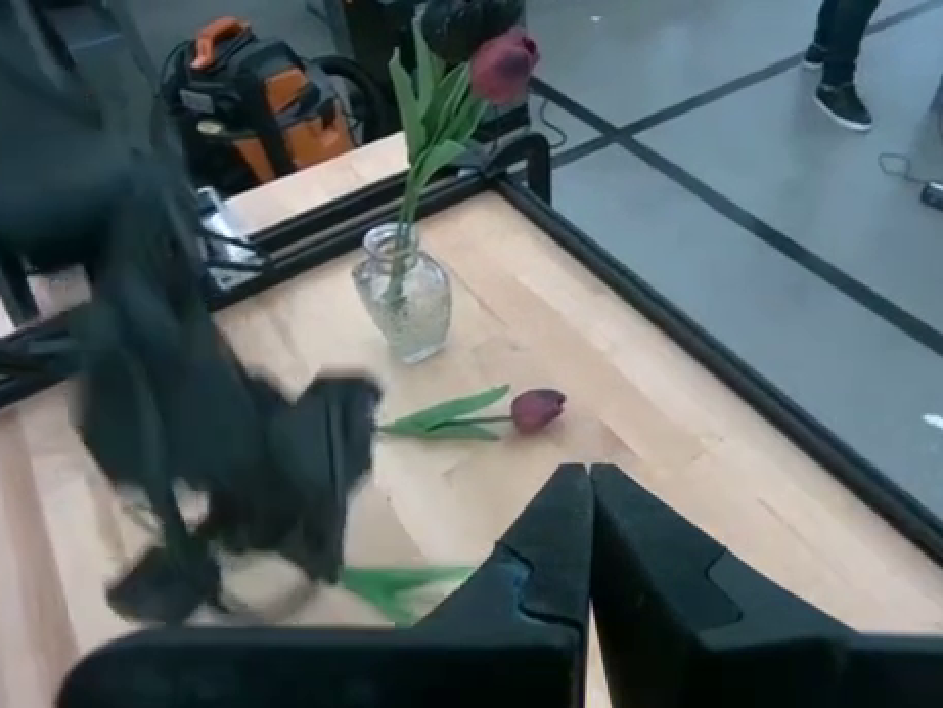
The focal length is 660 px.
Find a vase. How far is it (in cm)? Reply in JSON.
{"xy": [399, 279], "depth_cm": 55.7}
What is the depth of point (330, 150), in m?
1.907
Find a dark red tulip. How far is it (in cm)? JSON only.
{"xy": [536, 406], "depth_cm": 55.2}
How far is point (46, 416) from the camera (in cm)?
60.4
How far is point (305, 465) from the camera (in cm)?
31.4
